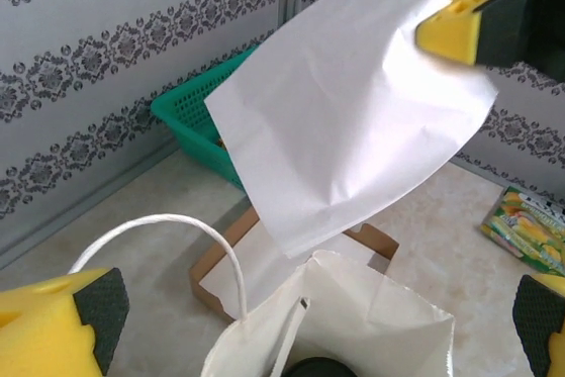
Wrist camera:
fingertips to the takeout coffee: left: 0.0 inches, down: 10.7 inches, forward: 6.5 inches
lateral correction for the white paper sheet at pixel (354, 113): right
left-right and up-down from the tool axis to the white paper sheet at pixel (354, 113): right: 0.9 inches, down: 0.8 inches
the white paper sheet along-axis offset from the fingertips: 6.7 inches
